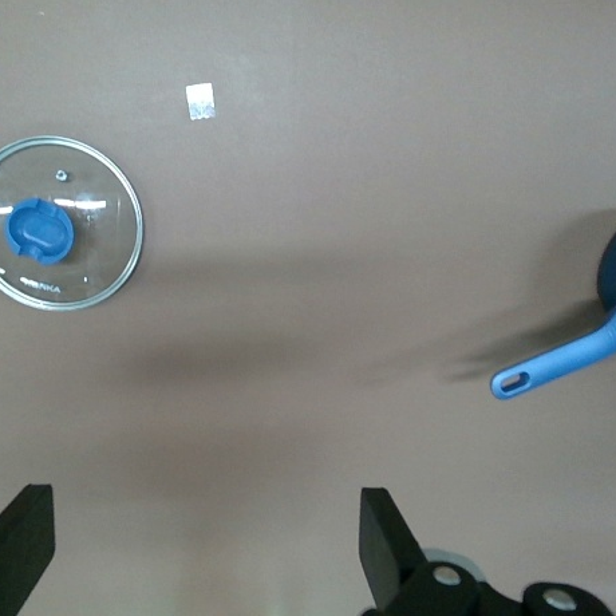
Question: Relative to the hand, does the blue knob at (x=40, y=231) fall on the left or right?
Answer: left

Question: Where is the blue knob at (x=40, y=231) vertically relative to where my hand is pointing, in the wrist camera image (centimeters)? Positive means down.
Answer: -10

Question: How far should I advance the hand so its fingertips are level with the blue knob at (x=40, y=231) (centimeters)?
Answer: 31

